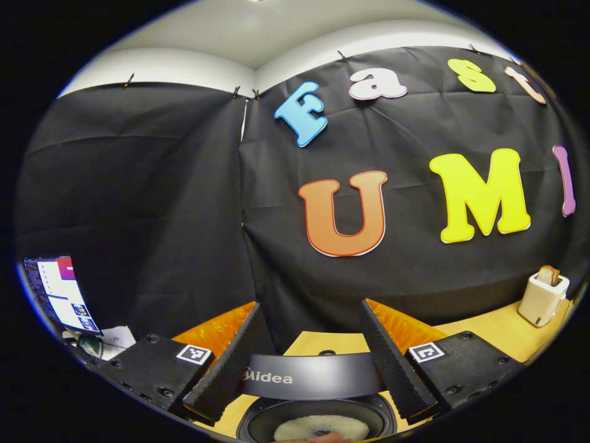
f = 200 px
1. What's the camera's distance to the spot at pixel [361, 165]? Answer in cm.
Around 57.0 cm
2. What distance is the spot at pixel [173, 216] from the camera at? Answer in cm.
Around 64.5 cm
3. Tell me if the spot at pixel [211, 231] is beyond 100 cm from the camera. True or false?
False
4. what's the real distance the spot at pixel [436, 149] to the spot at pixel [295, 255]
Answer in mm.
Around 601 mm
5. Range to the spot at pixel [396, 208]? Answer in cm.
Around 50.9 cm
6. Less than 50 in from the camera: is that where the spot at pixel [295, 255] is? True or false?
True
